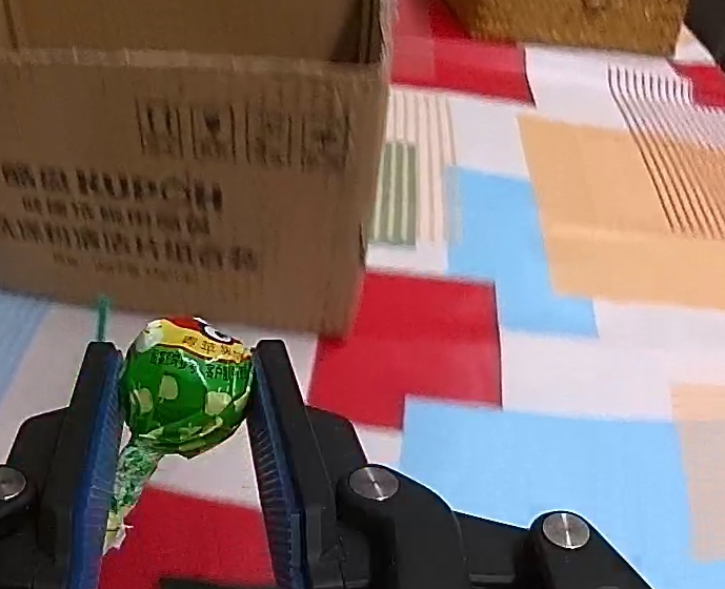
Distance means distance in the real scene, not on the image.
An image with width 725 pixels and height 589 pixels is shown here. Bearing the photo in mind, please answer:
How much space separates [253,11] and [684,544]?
1.204 feet

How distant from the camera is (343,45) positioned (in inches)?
14.09

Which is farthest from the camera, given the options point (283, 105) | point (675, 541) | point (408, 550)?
point (675, 541)

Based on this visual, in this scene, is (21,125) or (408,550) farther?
(21,125)

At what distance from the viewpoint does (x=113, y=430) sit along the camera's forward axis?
9.4cm

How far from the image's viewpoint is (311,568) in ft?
0.238

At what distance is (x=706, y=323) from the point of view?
36.8cm

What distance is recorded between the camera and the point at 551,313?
0.363 m

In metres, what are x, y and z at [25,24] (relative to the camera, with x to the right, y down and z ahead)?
(-0.207, -0.168, 0.341)

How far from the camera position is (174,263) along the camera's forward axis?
29.3 cm

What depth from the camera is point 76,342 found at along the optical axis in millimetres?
311

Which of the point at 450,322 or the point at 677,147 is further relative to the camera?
the point at 677,147

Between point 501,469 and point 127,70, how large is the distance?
0.238 m

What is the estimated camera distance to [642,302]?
376 millimetres

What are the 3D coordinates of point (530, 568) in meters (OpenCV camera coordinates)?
(0.023, 0.034, 0.075)

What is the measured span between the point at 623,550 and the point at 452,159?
287 millimetres

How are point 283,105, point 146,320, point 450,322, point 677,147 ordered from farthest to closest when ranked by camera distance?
point 677,147
point 450,322
point 146,320
point 283,105

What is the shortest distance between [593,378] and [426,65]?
0.323 metres

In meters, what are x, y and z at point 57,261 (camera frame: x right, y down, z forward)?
(-0.150, -0.014, 0.297)

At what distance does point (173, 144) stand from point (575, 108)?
392mm

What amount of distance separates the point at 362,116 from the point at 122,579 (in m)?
0.206

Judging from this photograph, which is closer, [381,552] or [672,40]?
[381,552]

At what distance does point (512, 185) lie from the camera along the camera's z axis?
437mm
